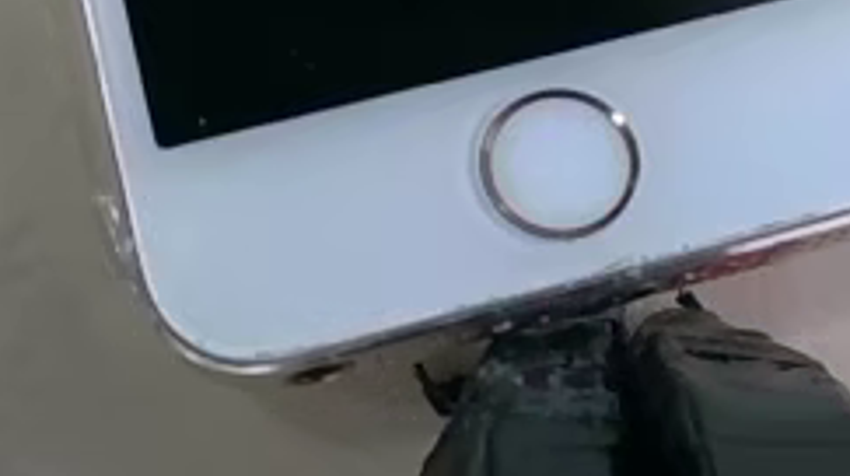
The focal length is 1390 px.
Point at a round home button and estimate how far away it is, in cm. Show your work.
Pixel: (561, 159)
Opposite edges: (480, 166), (638, 166)
Span in the image = 638 - 480 = 158 px
Actual span ≈ 1.1 cm
Depth = focal length × actual span / span in the image = 1390 × 1.1 / 158 = 9.7 cm
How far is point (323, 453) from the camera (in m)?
0.098
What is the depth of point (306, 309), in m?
0.093
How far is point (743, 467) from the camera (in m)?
0.072
